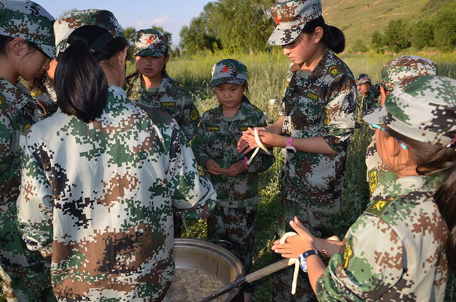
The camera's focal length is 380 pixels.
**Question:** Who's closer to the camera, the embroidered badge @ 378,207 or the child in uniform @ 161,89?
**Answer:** the embroidered badge

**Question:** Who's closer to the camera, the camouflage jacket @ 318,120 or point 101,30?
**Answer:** point 101,30

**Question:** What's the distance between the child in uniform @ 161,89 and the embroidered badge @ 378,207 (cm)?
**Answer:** It's about 158.5 cm.

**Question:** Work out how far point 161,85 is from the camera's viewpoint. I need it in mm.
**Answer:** Somewhere near 2177 mm.

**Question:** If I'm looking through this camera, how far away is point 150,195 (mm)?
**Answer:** Close to 958 mm.

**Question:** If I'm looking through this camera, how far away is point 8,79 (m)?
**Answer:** It's roughly 1.283 m from the lens.

